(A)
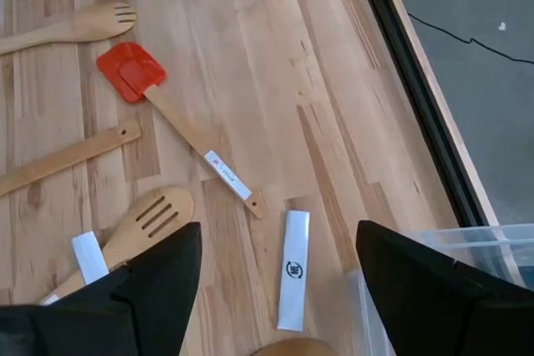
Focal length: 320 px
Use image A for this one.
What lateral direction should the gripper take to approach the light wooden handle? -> Left
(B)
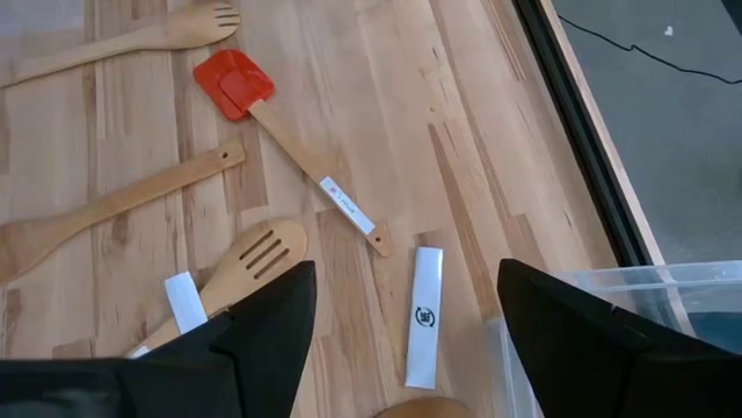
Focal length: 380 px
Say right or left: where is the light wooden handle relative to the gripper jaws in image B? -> Left
